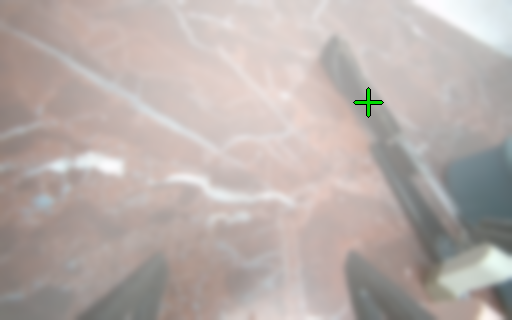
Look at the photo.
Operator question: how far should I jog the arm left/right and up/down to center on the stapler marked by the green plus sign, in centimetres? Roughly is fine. Translate 14 centimetres to the right and 5 centimetres up.
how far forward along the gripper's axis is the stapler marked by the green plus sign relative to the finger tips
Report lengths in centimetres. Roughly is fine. 16 centimetres forward.
